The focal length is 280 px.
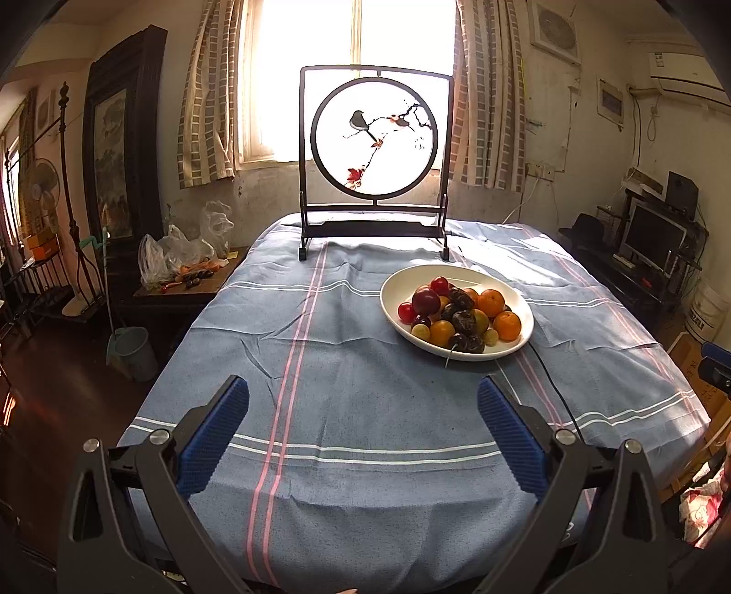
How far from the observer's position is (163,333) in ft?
3.958

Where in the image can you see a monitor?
[654, 238]

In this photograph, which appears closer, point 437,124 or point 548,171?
point 437,124

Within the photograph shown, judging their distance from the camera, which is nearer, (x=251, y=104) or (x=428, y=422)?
(x=428, y=422)

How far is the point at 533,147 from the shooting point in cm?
112.0

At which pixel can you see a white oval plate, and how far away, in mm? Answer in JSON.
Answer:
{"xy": [393, 293], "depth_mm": 473}

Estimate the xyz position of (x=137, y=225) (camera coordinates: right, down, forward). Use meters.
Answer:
(-1.200, -0.401, 1.106)

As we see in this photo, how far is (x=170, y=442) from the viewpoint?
59 mm

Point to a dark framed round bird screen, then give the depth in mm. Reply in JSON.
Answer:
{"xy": [376, 142], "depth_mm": 571}

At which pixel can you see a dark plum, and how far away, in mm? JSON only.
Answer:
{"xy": [426, 302], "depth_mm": 390}

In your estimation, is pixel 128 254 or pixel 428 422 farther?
pixel 128 254

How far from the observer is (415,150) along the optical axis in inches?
23.40

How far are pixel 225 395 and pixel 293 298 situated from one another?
40.1 cm

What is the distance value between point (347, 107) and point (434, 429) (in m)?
0.623

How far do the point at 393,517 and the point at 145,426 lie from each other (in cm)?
28.4

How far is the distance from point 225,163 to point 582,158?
1.891 metres

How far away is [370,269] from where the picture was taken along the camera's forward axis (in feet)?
1.937

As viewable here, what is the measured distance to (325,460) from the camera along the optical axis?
0.790 feet

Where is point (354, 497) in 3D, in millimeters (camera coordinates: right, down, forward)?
(-7, 171, 201)

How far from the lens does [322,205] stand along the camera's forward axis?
64.1 cm

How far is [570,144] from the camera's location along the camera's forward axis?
3.508 feet
